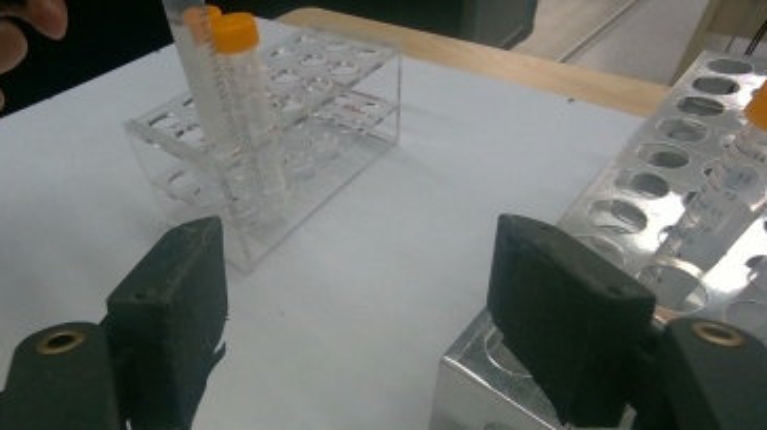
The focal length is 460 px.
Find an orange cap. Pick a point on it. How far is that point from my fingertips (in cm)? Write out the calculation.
Where the fingertips would meet: at (362, 279), depth ≈ 11.2 cm
Orange cap: at (234, 30), depth ≈ 19.6 cm
Forward = object depth − fingertip depth = 19.6 − 11.2 = 8.4 cm
Right of the fingertips ≈ -4.8 cm
Down from the fingertips ≈ -10.2 cm
Straight-line distance = √(forward² + right² + down²) = √(8.4² + (-4.8)² + (-10.2)²) = 14.1 cm
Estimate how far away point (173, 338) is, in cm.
7.1
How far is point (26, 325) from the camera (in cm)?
24.9
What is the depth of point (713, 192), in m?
0.134
